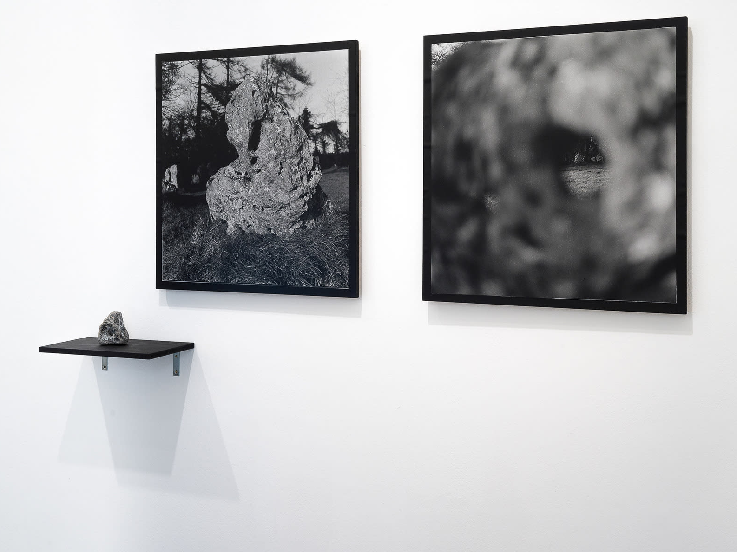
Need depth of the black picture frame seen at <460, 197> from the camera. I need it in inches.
70.9in
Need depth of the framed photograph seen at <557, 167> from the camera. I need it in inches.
68.5in
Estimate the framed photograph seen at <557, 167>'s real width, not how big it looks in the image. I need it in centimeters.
63.1cm
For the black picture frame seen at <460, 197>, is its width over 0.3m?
yes
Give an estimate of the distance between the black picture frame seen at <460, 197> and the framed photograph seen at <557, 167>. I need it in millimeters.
236mm
